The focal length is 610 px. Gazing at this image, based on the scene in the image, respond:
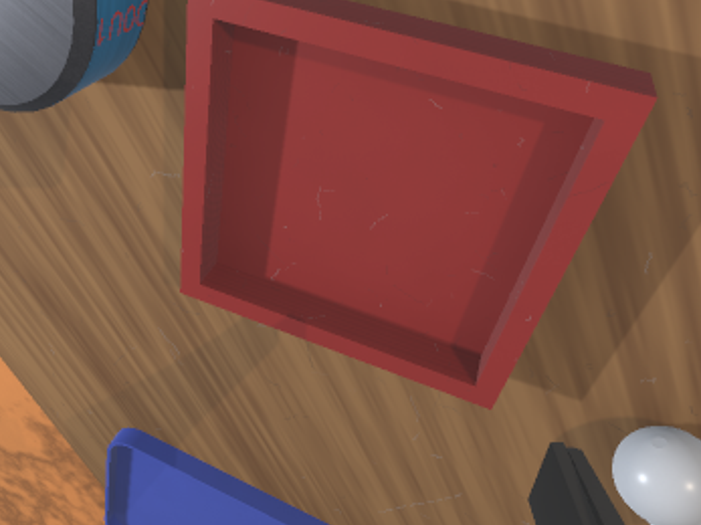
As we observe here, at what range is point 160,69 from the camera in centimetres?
19.5

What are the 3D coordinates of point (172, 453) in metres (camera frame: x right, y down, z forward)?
(-0.095, 0.102, 0.320)

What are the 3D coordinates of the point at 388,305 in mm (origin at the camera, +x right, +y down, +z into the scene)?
(13, 15, 220)

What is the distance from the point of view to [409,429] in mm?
259

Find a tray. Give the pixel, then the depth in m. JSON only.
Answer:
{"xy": [390, 176], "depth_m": 0.191}

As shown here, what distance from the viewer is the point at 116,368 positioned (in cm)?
29.9

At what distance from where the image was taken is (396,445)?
26.7cm

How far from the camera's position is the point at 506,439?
0.245m

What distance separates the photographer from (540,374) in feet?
0.729

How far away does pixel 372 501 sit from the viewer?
0.296 metres

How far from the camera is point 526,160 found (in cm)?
17.6

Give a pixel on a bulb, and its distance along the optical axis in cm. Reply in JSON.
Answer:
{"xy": [671, 489], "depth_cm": 19.6}
